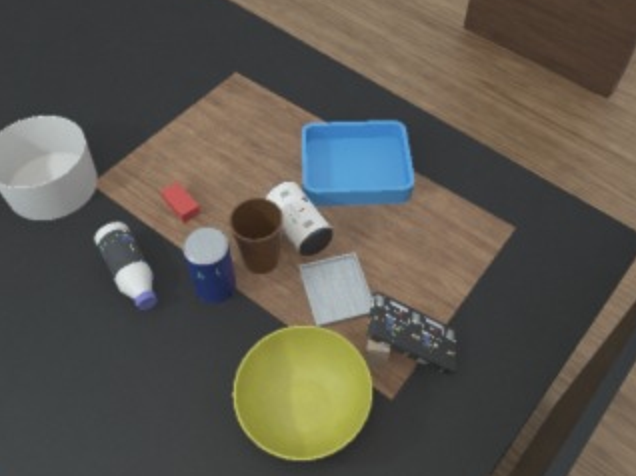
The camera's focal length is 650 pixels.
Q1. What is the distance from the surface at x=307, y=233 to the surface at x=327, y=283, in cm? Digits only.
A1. 8.8

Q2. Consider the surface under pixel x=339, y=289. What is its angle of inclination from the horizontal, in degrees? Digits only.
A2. 0

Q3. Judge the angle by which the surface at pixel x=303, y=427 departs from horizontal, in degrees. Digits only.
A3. 4

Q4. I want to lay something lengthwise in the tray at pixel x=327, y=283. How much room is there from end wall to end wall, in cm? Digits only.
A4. 10.6

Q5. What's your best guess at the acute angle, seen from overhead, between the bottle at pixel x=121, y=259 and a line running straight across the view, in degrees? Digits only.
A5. 58

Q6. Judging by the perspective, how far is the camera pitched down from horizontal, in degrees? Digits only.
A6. 55

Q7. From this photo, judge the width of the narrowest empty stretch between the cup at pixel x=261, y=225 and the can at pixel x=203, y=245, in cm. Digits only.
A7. 1.3

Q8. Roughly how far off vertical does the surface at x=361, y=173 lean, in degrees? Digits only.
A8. 90

